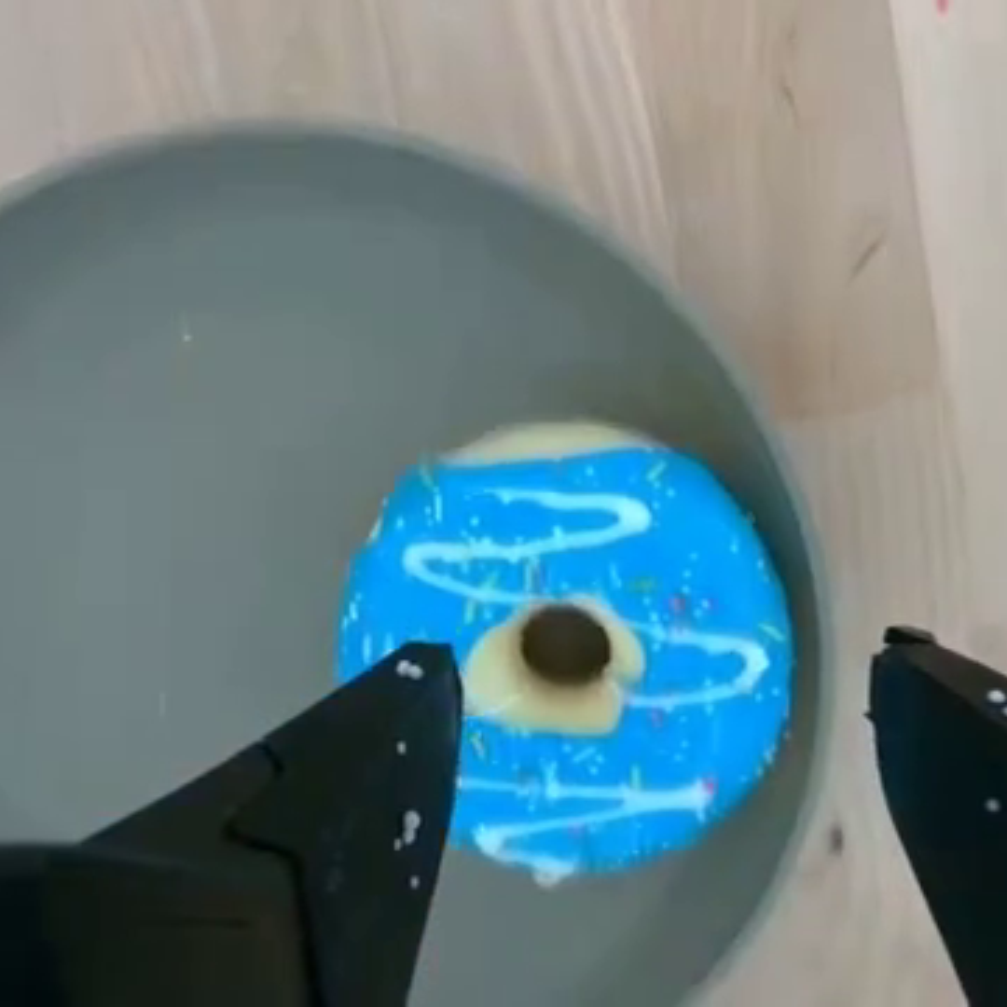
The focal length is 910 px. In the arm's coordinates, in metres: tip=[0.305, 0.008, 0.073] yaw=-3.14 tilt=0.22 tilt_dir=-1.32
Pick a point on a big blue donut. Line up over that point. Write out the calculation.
Big blue donut: at (569, 650)
Spot straight below the gripper: (655, 576)
Error right in the image ≈ -0.015 m
Error up in the image ≈ -0.015 m
Image right, in the arm's axes = (cos(yaw), sin(yaw)) = (cos(-3.14), sin(-3.14)) = (-1.000, -0.002)
Image up, in the arm's axes = (-sin(yaw), cos(yaw)) = (0.002, -1.000)
Move = error right · image right + error up · image up = -0.015 · (-1.000, -0.002) + (-0.015) · (0.002, -1.000) = (0.015, 0.015) m
Target = tip + move = (0.305, 0.008) + (0.015, 0.015) = (0.320, 0.023) m
Distance to move = √(0.015² + 0.015²) = 0.021 m
Lined up before the move (within 0.02 m)? 0.021 ≥ 0.02, so no
